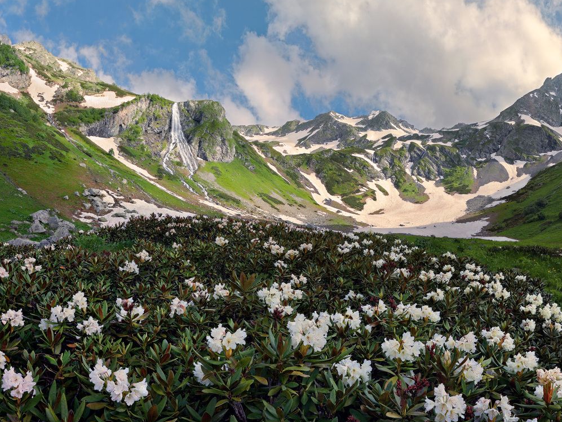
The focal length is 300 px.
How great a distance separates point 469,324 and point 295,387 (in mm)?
4281

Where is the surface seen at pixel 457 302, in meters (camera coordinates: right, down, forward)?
(4.10, 2.12, 6.54)

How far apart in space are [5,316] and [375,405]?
17.1ft

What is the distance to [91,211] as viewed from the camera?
162 ft

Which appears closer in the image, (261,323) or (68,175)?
(261,323)

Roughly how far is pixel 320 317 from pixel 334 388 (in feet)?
4.53

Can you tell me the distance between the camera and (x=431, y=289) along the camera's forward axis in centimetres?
729

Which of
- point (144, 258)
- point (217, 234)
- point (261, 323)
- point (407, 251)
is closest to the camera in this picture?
point (261, 323)

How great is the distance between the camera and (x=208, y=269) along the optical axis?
9727mm

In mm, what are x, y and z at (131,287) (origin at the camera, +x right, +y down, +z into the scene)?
(-3377, 1782, 7418)

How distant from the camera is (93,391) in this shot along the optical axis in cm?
346

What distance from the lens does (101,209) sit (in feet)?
167

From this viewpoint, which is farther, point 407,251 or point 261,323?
point 407,251

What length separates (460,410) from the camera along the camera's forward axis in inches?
108

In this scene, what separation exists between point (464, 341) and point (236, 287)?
4.08 metres

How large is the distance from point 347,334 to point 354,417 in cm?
146

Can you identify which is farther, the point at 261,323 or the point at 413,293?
the point at 413,293

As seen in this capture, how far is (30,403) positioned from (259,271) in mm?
6025

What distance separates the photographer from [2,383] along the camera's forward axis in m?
3.37

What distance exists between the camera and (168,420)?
118 inches

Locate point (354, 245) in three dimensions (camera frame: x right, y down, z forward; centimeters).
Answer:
(280, 129, 1101)

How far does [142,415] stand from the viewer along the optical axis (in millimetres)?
3079

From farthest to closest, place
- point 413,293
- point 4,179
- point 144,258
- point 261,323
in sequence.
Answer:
point 4,179, point 144,258, point 413,293, point 261,323
